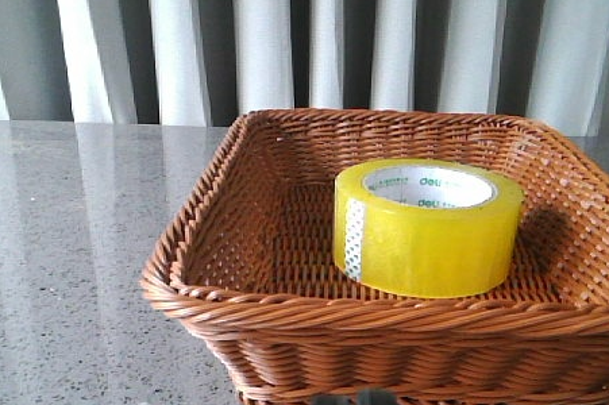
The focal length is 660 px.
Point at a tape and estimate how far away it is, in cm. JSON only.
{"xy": [426, 227], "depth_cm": 34.8}
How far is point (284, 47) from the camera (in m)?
0.718
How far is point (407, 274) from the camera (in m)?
0.363
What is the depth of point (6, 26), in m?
0.684
